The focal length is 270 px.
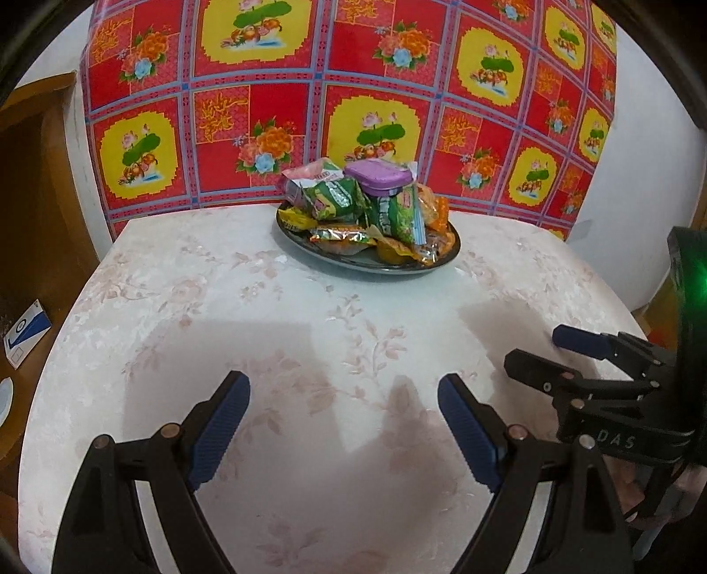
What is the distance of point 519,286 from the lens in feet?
0.746

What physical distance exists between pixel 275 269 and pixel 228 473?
0.150 metres

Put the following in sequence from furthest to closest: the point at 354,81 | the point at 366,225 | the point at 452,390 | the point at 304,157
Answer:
the point at 304,157 → the point at 354,81 → the point at 366,225 → the point at 452,390

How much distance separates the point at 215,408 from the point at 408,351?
0.117 metres

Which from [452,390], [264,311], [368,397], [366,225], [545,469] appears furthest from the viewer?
[366,225]

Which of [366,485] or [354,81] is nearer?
[366,485]

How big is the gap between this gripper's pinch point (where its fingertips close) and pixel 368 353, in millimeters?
31

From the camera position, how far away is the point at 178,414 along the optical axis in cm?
11.2

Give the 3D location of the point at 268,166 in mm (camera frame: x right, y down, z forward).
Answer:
(-87, -158, 281)

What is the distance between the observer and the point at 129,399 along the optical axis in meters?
0.109

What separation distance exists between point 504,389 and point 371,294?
11.5 cm

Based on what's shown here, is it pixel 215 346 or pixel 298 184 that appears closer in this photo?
pixel 215 346

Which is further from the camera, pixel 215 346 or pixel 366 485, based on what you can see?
pixel 215 346

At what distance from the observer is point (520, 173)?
1.089 ft

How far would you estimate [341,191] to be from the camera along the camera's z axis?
198 millimetres

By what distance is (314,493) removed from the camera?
96 mm

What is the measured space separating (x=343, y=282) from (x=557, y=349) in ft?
0.623

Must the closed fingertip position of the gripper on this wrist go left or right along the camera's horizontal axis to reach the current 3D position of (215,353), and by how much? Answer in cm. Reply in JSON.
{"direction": "left", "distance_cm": 7.3}

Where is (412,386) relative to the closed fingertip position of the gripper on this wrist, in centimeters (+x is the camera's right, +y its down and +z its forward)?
(3.9, 1.3, 1.2)

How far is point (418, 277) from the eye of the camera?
0.713 ft

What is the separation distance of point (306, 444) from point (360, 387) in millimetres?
43

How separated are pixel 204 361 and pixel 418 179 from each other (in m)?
0.327

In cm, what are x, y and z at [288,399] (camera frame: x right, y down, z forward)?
(-2.8, 5.0, 13.0)

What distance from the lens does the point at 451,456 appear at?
113 mm

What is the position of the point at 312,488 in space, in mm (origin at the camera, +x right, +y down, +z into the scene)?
(-13, 82, 98)

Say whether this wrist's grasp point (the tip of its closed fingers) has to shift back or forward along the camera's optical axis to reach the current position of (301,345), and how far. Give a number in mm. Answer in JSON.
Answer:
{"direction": "forward", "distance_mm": 25}

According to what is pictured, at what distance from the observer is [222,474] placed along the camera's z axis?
95 mm
